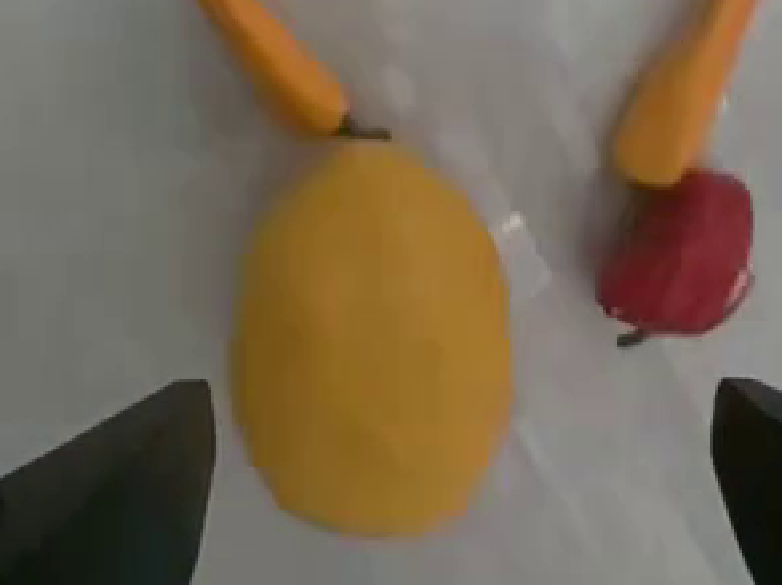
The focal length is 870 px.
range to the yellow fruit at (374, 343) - 14.6 cm
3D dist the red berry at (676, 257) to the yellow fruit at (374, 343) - 7.2 cm
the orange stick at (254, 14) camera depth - 16.2 cm
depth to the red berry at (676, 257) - 18.0 cm
